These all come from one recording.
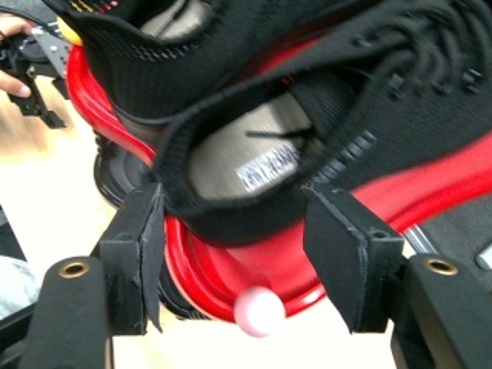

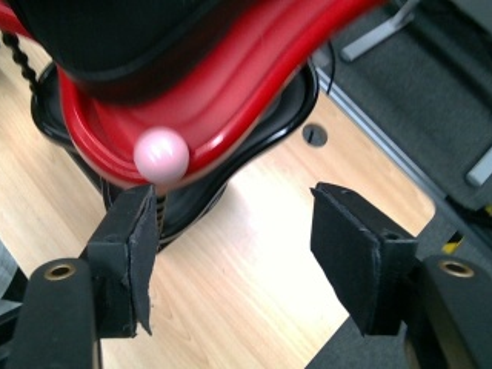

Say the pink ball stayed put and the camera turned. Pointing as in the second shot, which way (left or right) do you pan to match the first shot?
Left

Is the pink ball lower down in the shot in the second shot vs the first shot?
No

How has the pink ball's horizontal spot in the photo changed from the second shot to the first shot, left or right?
Right

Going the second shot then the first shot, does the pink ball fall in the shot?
Yes

